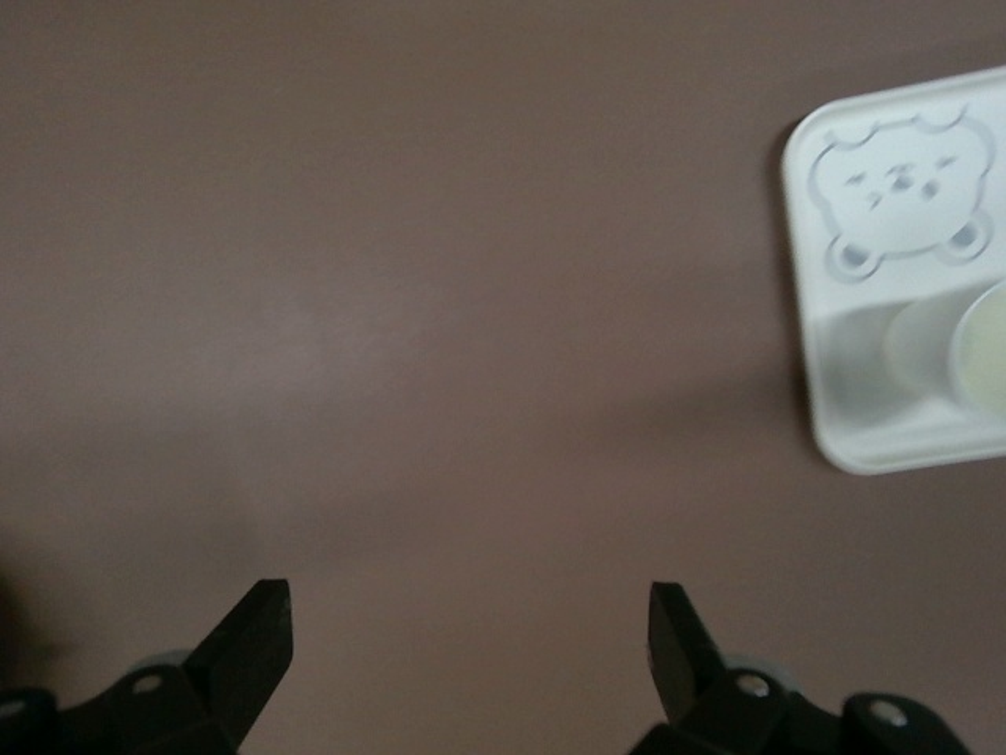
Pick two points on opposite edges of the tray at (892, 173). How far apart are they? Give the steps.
Real size ≈ 22.4 cm
Opposite edges: (894, 90), (894, 469)
Size in pixels = 469 − 90 = 379 px
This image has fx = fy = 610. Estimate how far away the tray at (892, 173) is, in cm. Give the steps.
Depth = focal length × real size ÷ size in pixels = 610 × 22.4 ÷ 379 = 36.1 cm
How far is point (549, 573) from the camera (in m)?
0.409
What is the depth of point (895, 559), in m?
0.388
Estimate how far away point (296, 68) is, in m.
0.383
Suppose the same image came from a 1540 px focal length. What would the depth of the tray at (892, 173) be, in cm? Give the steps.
Depth = focal length × real size ÷ size in pixels = 1540 × 22.4 ÷ 379 = 91.0 cm
